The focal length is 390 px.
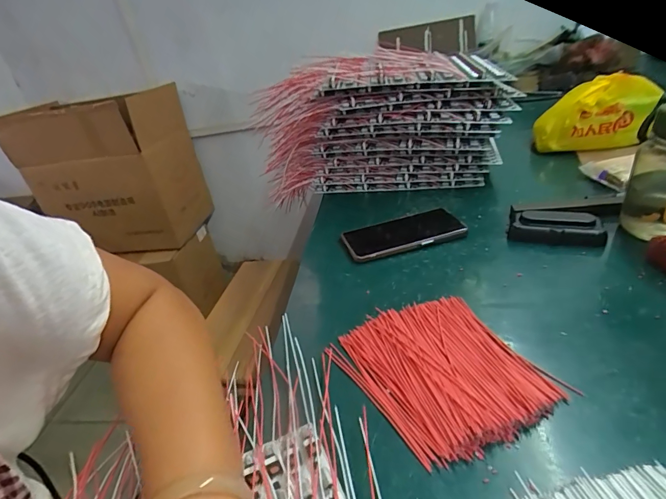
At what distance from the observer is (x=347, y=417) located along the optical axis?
0.317m

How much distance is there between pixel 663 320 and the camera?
358 millimetres

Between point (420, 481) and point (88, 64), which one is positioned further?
point (88, 64)

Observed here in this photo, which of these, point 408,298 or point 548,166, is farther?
point 548,166

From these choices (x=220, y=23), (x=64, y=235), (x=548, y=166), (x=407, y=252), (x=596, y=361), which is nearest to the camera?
(x=64, y=235)

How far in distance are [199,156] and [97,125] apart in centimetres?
42.3

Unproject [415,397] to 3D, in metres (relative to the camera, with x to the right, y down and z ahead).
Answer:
(0.067, 0.119, 0.315)

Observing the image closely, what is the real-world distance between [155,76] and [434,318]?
4.992ft

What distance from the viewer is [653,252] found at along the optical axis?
422 mm

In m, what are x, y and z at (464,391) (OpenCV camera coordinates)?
(0.103, 0.111, 0.306)

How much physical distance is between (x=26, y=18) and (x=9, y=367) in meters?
1.741

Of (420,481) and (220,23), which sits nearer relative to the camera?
(420,481)

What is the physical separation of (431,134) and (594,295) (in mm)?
332

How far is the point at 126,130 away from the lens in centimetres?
119.3

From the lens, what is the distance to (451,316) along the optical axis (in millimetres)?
385

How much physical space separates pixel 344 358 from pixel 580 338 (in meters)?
0.219

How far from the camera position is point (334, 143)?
0.664 metres

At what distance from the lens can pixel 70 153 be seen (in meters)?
1.207

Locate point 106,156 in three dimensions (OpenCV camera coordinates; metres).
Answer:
(-0.710, -0.292, 1.223)

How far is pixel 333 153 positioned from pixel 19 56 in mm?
1518

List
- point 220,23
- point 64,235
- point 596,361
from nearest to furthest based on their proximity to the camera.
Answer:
point 64,235
point 596,361
point 220,23

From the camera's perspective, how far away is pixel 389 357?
350mm

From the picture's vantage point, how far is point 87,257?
26.9cm
